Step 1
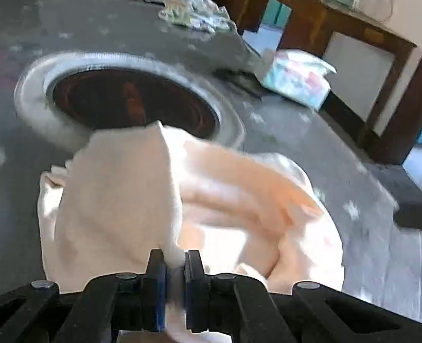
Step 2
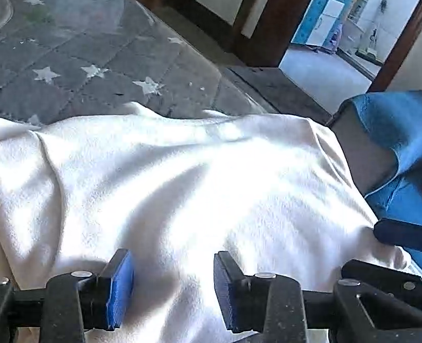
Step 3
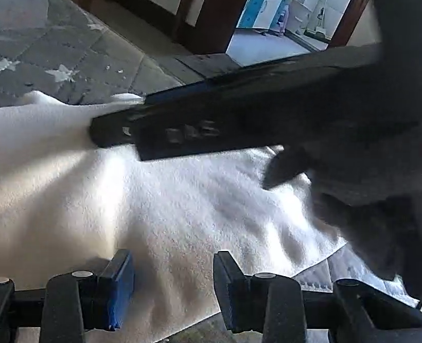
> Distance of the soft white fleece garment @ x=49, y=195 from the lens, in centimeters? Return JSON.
{"estimate_cm": 16.6}
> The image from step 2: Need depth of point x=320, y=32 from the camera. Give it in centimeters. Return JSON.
{"estimate_cm": 288.6}
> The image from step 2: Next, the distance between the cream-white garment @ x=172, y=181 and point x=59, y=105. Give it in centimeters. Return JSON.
{"estimate_cm": 11.8}
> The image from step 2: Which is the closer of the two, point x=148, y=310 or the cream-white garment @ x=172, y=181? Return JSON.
{"estimate": "point x=148, y=310"}
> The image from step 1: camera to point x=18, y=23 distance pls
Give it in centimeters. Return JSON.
{"estimate_cm": 62.3}
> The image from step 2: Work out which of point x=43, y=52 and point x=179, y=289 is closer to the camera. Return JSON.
{"estimate": "point x=179, y=289"}
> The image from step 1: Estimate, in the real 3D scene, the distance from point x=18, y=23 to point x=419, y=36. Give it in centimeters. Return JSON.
{"estimate_cm": 213.2}
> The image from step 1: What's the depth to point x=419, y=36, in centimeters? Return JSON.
{"estimate_cm": 192.7}
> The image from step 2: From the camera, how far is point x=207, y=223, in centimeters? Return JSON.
{"estimate_cm": 19.6}
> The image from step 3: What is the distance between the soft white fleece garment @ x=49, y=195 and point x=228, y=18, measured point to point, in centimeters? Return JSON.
{"estimate_cm": 225.3}
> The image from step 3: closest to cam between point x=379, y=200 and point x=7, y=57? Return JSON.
{"estimate": "point x=379, y=200"}
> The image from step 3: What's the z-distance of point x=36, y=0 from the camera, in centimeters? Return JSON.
{"estimate_cm": 41.0}
